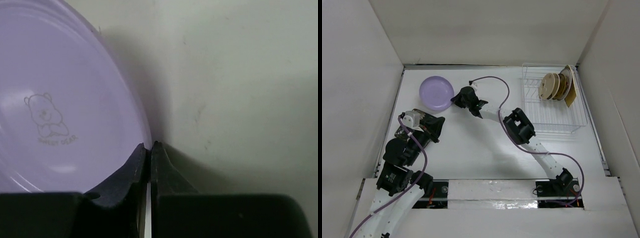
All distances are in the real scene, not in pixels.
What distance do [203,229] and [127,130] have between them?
12.9 centimetres

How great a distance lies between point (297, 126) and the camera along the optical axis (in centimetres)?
9.1

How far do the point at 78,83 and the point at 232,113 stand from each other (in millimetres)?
100

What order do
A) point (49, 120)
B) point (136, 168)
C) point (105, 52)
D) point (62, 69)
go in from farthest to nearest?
point (49, 120)
point (62, 69)
point (105, 52)
point (136, 168)

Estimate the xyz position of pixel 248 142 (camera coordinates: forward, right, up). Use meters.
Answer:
(0.107, 0.039, -0.010)

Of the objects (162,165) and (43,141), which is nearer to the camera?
(162,165)

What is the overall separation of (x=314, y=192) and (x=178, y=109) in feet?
0.25

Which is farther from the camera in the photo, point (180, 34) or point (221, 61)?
point (180, 34)

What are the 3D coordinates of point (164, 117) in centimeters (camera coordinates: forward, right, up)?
(15.1, 0.4, 0.1)

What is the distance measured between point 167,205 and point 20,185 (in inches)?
8.74

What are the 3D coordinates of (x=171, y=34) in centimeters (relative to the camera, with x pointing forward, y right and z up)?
(14.4, 0.8, 4.9)

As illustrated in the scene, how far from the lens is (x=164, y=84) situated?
0.495 ft

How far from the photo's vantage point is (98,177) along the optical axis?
18.2cm

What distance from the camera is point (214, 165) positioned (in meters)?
0.12

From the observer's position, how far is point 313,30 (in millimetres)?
85

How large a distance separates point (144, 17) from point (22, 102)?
11.2 centimetres

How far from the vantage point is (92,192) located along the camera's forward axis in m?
0.08

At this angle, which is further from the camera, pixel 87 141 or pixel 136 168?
pixel 87 141

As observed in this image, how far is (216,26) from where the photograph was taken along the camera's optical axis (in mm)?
118

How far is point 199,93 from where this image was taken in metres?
0.13

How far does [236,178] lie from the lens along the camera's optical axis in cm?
11.2

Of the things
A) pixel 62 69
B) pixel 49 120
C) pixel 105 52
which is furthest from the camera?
pixel 49 120

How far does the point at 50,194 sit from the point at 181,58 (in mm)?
116
